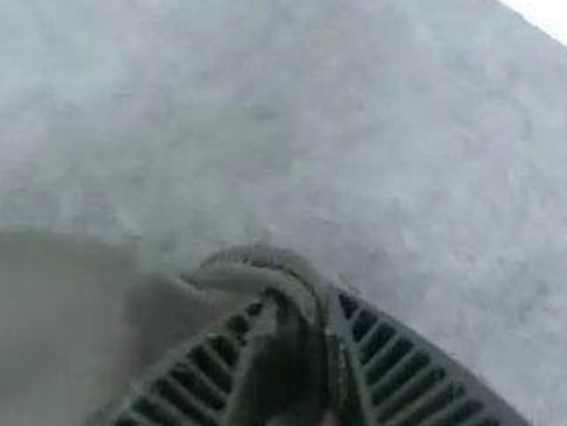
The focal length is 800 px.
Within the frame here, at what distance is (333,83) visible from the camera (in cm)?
35.4

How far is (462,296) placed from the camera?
0.323 meters

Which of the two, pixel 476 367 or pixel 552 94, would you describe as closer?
pixel 476 367

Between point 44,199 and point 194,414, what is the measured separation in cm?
23.0

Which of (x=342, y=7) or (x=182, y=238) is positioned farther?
(x=342, y=7)

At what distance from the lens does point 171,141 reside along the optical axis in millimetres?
336

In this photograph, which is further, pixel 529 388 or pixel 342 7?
pixel 342 7

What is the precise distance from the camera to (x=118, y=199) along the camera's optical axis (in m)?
0.323

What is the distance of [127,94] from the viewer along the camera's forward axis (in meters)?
0.341

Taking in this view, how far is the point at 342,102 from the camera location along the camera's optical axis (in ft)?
1.153

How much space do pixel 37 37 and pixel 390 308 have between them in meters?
0.185

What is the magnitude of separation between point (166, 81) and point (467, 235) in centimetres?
14.4

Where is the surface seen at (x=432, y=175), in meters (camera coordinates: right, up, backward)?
(0.065, 0.016, -0.343)

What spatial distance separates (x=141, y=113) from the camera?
0.339m

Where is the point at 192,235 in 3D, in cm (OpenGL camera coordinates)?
(-3.6, -0.9, -32.1)

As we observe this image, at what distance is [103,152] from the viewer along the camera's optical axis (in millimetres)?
330

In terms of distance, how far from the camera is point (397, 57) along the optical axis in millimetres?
364

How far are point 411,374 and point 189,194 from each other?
22.7cm

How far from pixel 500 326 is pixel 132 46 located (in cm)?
19.5

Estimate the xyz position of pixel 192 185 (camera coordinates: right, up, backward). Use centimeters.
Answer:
(-3.7, 1.1, -32.9)

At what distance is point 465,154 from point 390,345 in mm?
248
